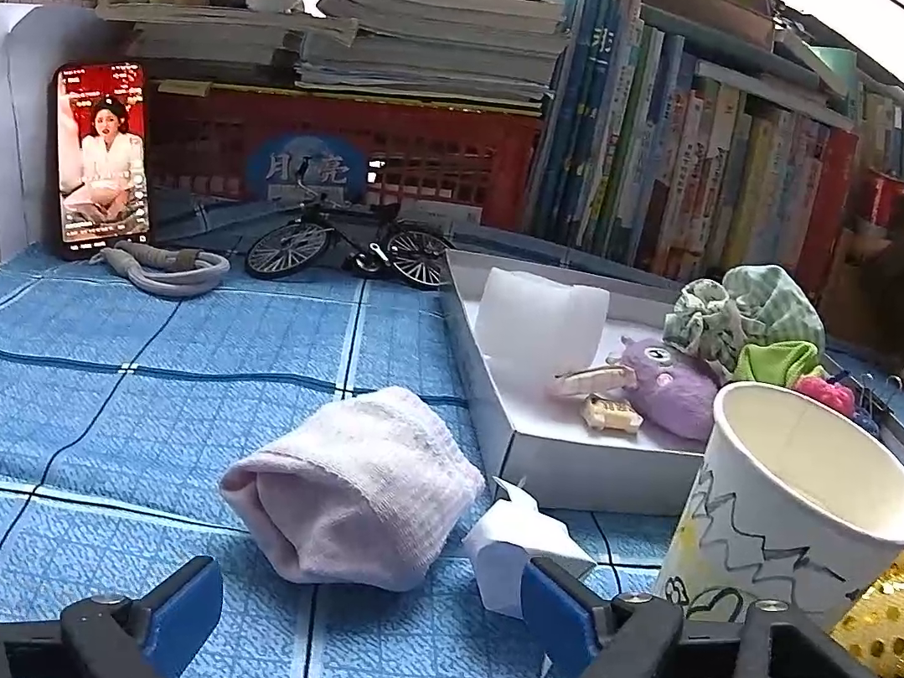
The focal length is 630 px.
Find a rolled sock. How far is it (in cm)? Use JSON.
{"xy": [351, 487], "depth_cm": 18.3}
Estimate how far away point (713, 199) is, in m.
0.552
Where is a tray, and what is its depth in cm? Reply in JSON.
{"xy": [597, 467], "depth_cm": 23.6}
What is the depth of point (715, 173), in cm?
53.7
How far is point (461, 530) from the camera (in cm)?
23.0
